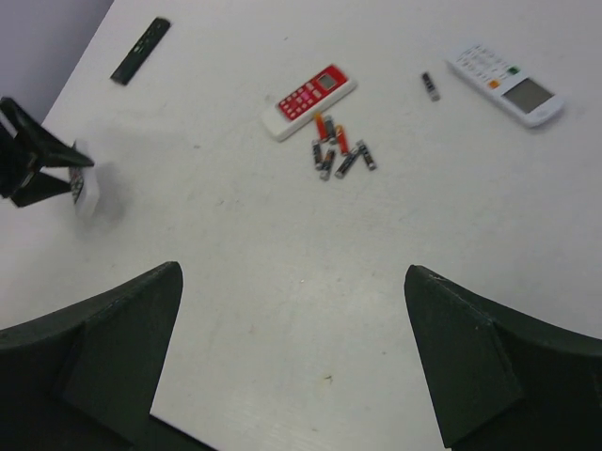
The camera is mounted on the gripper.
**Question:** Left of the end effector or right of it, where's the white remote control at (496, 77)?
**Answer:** Going by the photo, right.

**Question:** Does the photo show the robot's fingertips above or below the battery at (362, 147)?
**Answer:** The robot's fingertips appear below the battery at (362, 147) in the photo.

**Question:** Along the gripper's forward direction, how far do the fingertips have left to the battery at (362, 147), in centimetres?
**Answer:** Still 27.8 cm.

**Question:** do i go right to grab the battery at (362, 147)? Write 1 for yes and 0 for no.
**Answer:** 1

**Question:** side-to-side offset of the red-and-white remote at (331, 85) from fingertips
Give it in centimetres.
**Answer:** 4.6 cm to the right to line up with the red-and-white remote at (331, 85).

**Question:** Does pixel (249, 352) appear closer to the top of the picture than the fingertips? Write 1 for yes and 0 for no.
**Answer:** 0.

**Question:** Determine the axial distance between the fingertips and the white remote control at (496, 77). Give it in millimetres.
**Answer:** Roughly 309 mm.

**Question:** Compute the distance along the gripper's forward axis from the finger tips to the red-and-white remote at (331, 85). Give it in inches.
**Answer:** Approx. 14.8 in.

